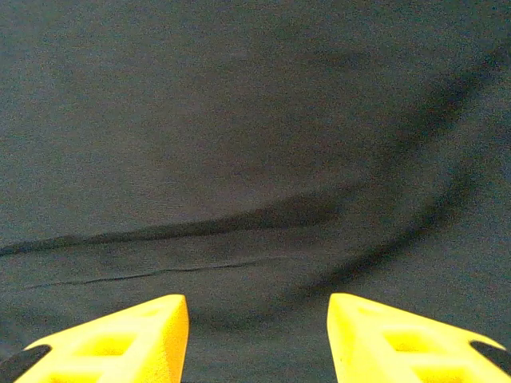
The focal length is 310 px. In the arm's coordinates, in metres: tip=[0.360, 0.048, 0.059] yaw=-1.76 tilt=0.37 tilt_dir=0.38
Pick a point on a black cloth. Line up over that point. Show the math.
Black cloth: at (256, 159)
Where the gripper would land: (277, 256)
Error right in the image ≈ -0.009 m
Error up in the image ≈ 0.042 m
Image right, in the arm's axes = (cos(yaw), sin(yaw)) = (cos(-1.76), sin(-1.76)) = (-0.188, -0.982)
Image up, in the arm's axes = (-sin(yaw), cos(yaw)) = (0.982, -0.188)
Move = error right × image right + error up × image up = -0.009 × (-0.188, -0.982) + 0.042 × (0.982, -0.188) = (0.043, 0.001) m
New position = tip + move = (0.360, 0.048) + (0.043, 0.001) = (0.403, 0.049) m
Distance to move = √(0.043² + 0.001²) = 0.043 m
Lined up to begin with (within 0.02 m)? 0.043 ≥ 0.02, so no
